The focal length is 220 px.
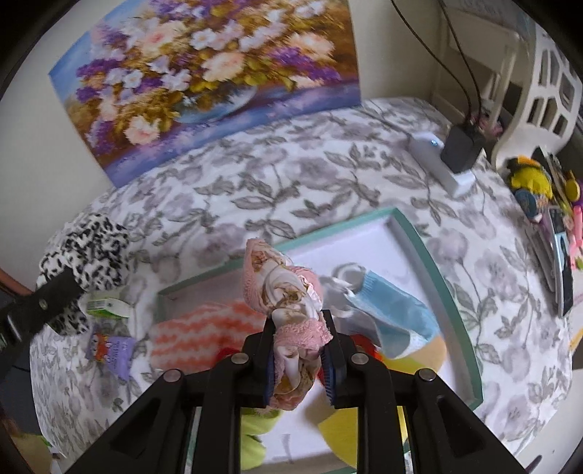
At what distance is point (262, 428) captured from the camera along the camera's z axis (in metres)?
0.14

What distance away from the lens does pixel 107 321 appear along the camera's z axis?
0.822ft

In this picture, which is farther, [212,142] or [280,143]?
[212,142]

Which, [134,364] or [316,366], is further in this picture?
[134,364]

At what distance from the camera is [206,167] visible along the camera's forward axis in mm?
350

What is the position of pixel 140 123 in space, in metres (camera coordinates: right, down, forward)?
(-0.305, -0.263, 0.304)

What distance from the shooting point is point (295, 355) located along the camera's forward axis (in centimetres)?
8.8

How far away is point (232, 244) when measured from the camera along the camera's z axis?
0.27m

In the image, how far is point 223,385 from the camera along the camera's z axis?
0.203 feet

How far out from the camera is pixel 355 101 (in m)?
0.36

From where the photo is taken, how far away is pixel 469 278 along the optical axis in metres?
0.20

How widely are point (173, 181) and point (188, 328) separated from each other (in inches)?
11.55

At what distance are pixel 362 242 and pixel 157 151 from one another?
435 millimetres

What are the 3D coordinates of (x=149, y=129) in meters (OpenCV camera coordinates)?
(-0.291, -0.253, 0.322)

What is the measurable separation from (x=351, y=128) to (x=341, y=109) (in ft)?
0.26

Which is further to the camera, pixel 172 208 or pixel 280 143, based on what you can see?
pixel 280 143

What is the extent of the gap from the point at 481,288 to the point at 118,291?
504mm

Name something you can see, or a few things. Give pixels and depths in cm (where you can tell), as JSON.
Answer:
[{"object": "orange-and-white zigzag cloth", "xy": [204, 328], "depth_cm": 17.9}, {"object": "lime green cloth", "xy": [255, 437]}, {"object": "grey floral tablecloth", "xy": [292, 175], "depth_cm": 30.3}, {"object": "green packet", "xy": [106, 302], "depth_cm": 21.1}, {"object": "pink floral scrunchie", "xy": [285, 288], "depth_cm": 10.7}, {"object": "flower painting", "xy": [204, 72]}]
